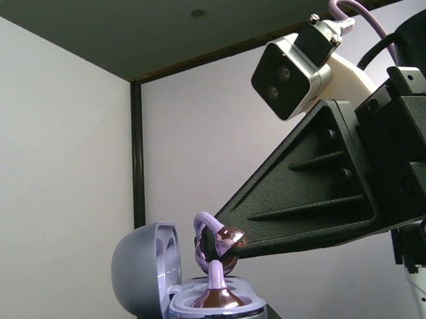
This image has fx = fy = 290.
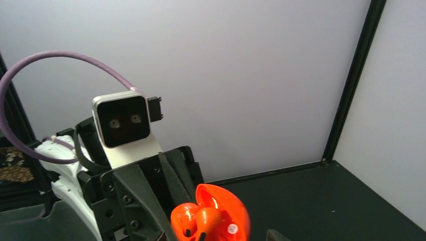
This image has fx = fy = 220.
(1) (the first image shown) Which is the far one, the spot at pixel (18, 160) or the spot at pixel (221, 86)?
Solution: The spot at pixel (221, 86), it's more distant.
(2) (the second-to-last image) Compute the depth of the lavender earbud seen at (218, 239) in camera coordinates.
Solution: Roughly 10.4cm from the viewpoint.
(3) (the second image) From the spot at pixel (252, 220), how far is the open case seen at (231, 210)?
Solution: 55.7cm or so.
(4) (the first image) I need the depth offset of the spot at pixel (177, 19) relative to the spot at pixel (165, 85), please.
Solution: Something like 71.2cm.
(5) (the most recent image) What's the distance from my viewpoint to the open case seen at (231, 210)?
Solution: Close to 12.1cm.
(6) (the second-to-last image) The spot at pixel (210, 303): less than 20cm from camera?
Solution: Yes.
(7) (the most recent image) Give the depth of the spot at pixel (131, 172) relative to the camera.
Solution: 16.8cm from the camera.
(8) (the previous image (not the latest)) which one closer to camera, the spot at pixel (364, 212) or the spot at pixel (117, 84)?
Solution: It looks like the spot at pixel (364, 212) is nearer.
